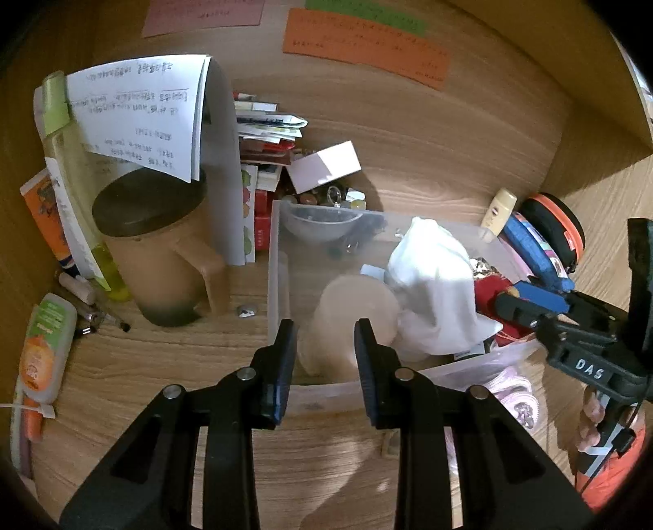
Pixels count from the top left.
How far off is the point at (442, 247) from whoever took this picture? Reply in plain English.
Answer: From the viewpoint of this photo, the point at (442, 247) is 15.0 centimetres away.
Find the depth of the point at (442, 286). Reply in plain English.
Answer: Along the camera's viewing axis, the point at (442, 286) is 14.1 centimetres out.
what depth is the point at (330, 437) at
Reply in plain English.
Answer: The distance from the camera to the point at (330, 437) is 14.6 centimetres.
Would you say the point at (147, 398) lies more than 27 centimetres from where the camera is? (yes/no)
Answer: No.
